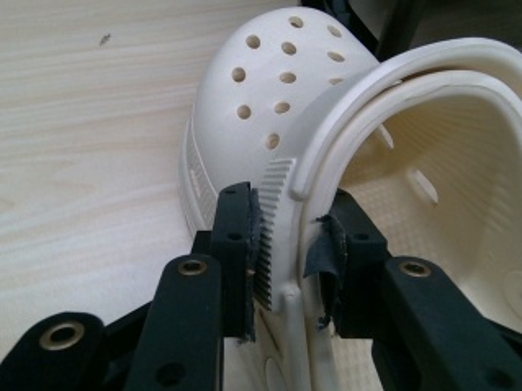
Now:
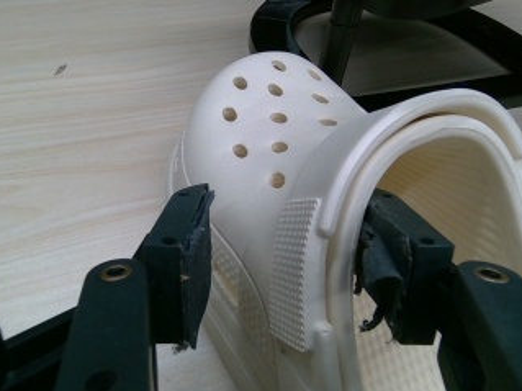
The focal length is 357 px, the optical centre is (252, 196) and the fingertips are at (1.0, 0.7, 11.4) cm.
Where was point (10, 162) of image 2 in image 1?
[60, 137]
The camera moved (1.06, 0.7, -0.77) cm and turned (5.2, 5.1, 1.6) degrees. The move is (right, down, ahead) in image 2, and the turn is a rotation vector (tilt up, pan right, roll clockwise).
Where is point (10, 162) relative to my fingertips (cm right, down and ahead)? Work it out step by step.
Match in image 1: (60, 137)
Lens distortion: small, but the shift is too small to rely on once the turn is undone
Depth by eye ≈ 21.5 cm
Right of the camera = (x - centre x) · depth / focal length = (10 - 252) · 21.5 / 357 = -14.6 cm
Down from the camera = (y - centre y) · depth / focal length = (162 - 196) · 21.5 / 357 = -2.0 cm
From the fingertips = (right, down, depth) - fingertips = (-14.6, -2.0, 21.5) - (1.0, 0.7, 11.4) = (-15.6, -2.7, 10.1) cm
Is that point where the fingertips would close? no
